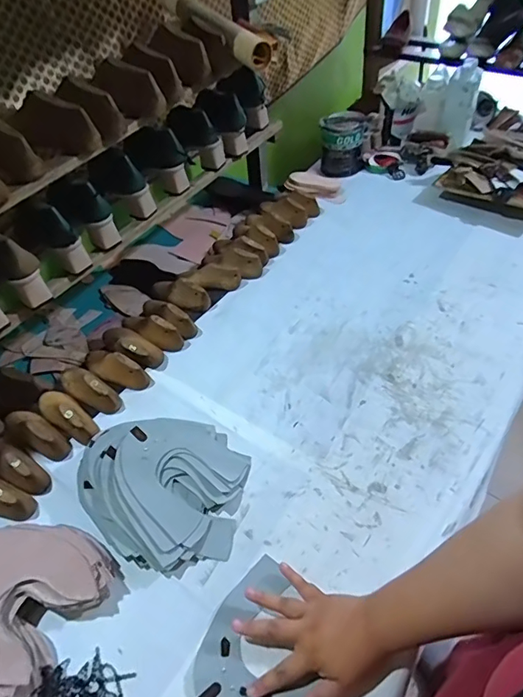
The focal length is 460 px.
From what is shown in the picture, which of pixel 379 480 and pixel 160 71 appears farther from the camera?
pixel 160 71

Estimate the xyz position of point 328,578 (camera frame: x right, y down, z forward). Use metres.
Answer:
(0.088, 0.299, 0.605)

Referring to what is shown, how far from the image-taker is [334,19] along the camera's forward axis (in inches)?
76.18

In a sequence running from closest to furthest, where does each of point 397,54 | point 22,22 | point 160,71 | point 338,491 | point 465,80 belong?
point 338,491 < point 160,71 < point 22,22 < point 465,80 < point 397,54

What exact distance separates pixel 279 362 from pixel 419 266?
38.0 cm

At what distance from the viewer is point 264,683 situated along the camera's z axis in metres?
0.52

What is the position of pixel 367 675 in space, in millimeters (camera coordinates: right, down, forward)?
(115, 355, 504)

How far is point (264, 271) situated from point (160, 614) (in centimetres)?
67.5

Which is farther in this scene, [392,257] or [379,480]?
[392,257]

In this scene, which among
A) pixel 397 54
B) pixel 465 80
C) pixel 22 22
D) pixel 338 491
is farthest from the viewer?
pixel 397 54

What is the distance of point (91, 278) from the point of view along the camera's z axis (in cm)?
129.3

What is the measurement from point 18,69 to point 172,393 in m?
0.80

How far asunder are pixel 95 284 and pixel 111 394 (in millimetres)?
595

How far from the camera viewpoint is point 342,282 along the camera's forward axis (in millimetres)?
973

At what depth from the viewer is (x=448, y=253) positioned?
100.3 cm

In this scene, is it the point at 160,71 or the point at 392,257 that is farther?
the point at 392,257

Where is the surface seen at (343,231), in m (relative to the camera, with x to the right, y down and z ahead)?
(0.195, -0.278, 1.104)

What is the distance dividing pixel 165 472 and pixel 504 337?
633mm

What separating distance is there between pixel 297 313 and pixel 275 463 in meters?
0.34

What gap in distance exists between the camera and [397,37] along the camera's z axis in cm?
161.6

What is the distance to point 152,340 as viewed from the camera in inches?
34.74

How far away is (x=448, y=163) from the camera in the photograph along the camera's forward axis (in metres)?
1.14

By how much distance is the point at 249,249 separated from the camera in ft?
3.30
